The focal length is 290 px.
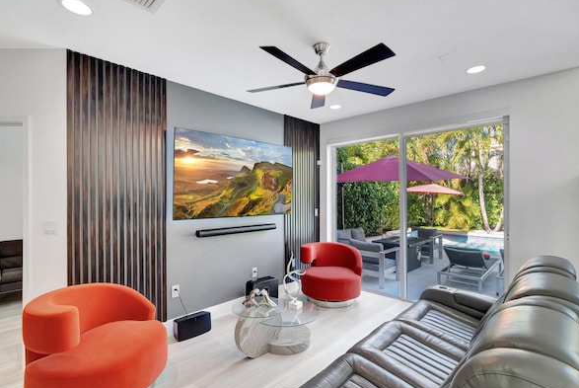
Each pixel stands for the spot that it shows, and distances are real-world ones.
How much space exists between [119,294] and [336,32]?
268 cm

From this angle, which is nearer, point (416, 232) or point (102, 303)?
point (102, 303)

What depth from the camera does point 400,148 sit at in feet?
13.1

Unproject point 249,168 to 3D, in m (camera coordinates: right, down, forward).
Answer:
(-0.53, -0.34, 3.92)

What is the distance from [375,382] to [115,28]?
2906mm

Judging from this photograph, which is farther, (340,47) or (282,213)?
(282,213)

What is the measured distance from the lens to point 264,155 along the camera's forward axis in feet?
13.5

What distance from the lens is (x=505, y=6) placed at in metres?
1.88

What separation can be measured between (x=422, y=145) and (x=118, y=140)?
3.59 meters

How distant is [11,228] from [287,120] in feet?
14.9

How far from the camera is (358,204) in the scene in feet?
15.3

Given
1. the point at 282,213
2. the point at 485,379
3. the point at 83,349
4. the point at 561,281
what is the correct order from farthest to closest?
the point at 282,213
the point at 83,349
the point at 561,281
the point at 485,379

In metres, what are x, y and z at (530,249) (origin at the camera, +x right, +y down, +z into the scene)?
(2.49, 0.57, 2.93)

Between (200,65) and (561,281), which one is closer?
(561,281)

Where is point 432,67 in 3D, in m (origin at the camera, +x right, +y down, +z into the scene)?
(1.37, -1.21, 2.78)

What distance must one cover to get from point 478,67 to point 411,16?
124cm

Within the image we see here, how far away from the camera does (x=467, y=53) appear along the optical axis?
251 centimetres

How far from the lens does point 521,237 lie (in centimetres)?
299

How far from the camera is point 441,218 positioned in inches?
147

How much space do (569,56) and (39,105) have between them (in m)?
4.58

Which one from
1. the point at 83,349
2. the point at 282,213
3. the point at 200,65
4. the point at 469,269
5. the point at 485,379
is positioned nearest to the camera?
the point at 485,379

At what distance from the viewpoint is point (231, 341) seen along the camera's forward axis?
2.93 meters

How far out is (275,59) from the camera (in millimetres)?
2619
